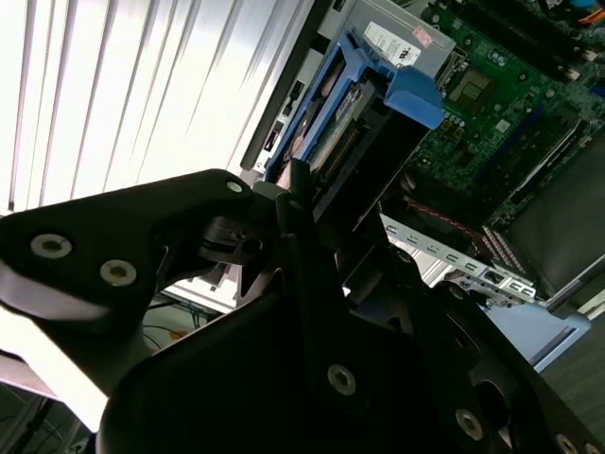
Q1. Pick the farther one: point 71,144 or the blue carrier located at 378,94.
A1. point 71,144

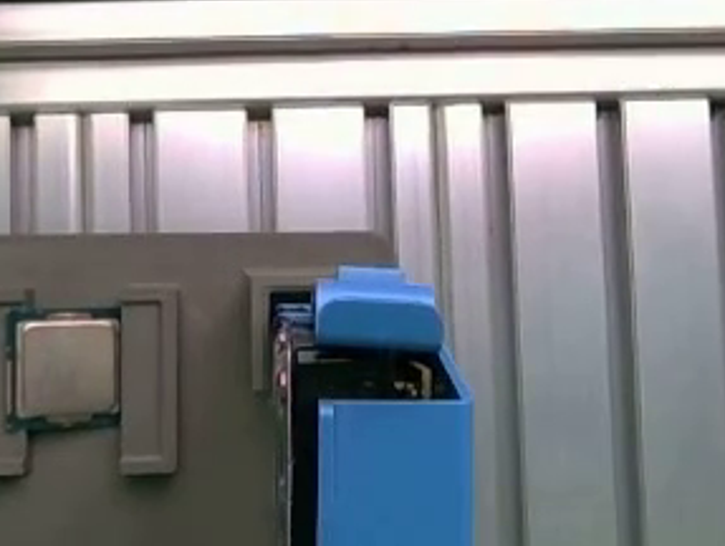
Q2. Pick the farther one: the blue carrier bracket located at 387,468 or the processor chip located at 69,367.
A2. processor chip

